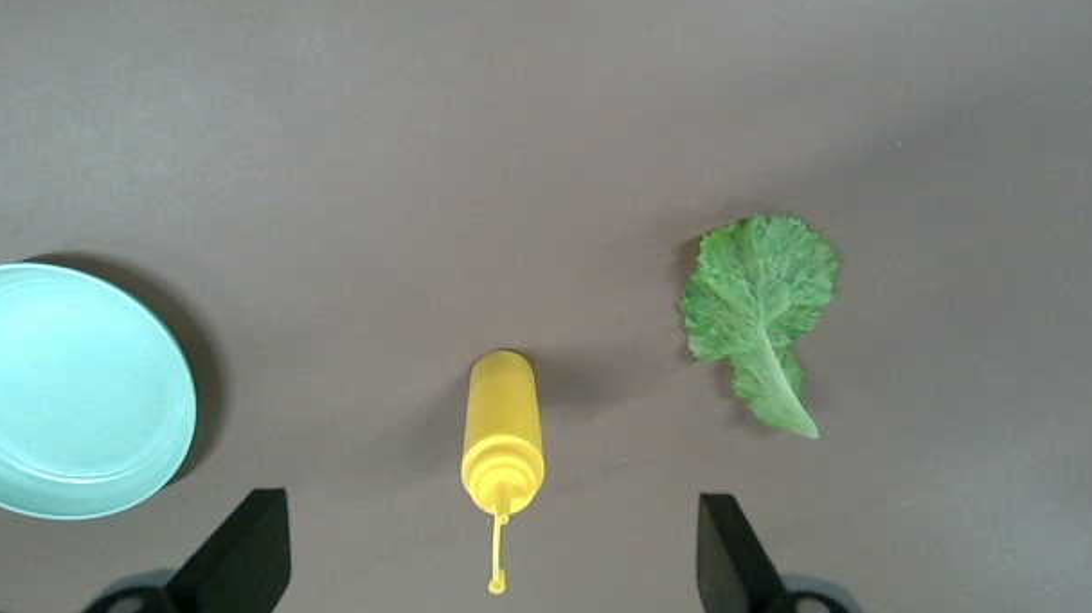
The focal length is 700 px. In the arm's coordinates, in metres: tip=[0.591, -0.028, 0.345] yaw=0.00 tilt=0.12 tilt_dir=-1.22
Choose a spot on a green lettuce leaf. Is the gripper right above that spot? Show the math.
Green lettuce leaf: pixel (760, 288)
Going straight down, the gripper lands at: (505, 231)
Error right in the picture ≈ 0.181 m
Error up in the picture ≈ -0.041 m
Picture right, in the arm's axes = (cos(yaw), sin(yaw)) = (cos(0.00), sin(0.00)) = (1.000, 0.000)
Picture up, in the arm's axes = (-sin(yaw), cos(yaw)) = (0.000, 1.000)
Move = error right × picture right + error up × picture up = 0.181 × (1.000, 0.000) + (-0.041) × (0.000, 1.000) = (0.181, -0.041) m
Target = tip + move = (0.591, -0.028) + (0.181, -0.041) = (0.772, -0.069) m
Length of the move = √(0.181² + (-0.041)²) = 0.186 m
Lined up (within 0.02 m)? 0.186 ≥ 0.02, so no
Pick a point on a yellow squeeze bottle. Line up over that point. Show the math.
Yellow squeeze bottle: pixel (502, 461)
Going straight down, the gripper lands at: (505, 231)
Error right in the picture ≈ -0.003 m
Error up in the picture ≈ -0.101 m
Picture right, in the arm's axes = (cos(yaw), sin(yaw)) = (cos(0.00), sin(0.00)) = (1.000, 0.000)
Picture up, in the arm's axes = (-sin(yaw), cos(yaw)) = (0.000, 1.000)
Move = error right × picture right + error up × picture up = -0.003 × (1.000, 0.000) + (-0.101) × (0.000, 1.000) = (-0.003, -0.101) m
Target = tip + move = (0.591, -0.028) + (-0.003, -0.101) = (0.588, -0.129) m
Length of the move = √((-0.003)² + (-0.101)²) = 0.101 m
Already lined up (within 0.02 m)? 0.101 ≥ 0.02, so no
